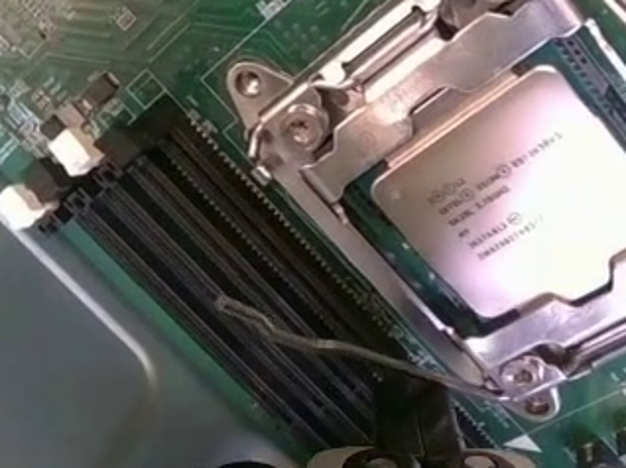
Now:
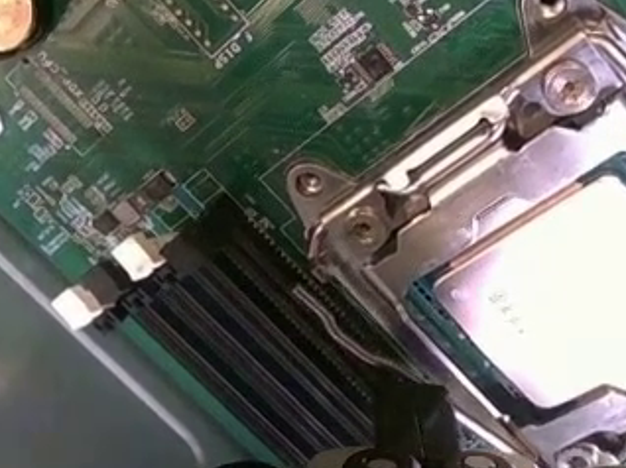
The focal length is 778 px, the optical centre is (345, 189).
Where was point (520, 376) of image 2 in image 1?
[464, 286]
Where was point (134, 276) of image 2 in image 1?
[72, 171]
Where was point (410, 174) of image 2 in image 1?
[345, 67]
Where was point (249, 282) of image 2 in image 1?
[192, 186]
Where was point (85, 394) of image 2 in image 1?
[31, 299]
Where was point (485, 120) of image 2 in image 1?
[417, 9]
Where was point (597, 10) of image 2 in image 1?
out of view
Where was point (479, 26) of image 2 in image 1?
out of view
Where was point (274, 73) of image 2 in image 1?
out of view
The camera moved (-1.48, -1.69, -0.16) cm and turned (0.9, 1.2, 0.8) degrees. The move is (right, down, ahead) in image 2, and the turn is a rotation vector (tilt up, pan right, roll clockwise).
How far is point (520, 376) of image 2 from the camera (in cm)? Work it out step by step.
In image 1: (464, 286)
Lens distortion: small
With the camera's turn undone = (464, 286) rotated by (-0.9, -1.2, -0.8) degrees = (449, 297)
Shift in y = 297 - 376 = -79 px
Pixels from centre = 297 - 189 = 108 px
Depth = (focal length * move down - pixels from centre * move ahead) / shift = (778 * (-1.69) - 108 * (-0.16)) / (-79) = (-1314.82 - (-17.28)) / (-79) = -1297.54 / (-79) = 16.4 cm
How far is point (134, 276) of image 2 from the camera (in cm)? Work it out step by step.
In image 1: (72, 171)
Lens distortion: small
With the camera's turn undone = (72, 171) rotated by (-0.9, -1.2, -0.8) degrees = (53, 187)
Shift in y = 187 - 276 = -89 px
Pixels from centre = 187 - 189 = -2 px
Depth = (focal length * move down - pixels from centre * move ahead) / shift = (778 * (-1.69) - (-2) * (-0.16)) / (-89) = (-1314.82 - 0.32) / (-89) = -1315.14 / (-89) = 14.8 cm
